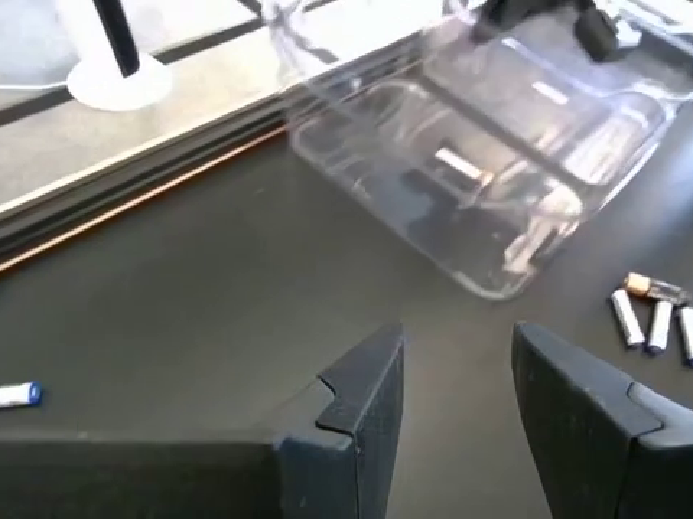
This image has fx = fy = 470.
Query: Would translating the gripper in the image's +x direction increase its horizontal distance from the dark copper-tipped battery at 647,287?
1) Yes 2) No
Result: 2
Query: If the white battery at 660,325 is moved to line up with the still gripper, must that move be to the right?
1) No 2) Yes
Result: 1
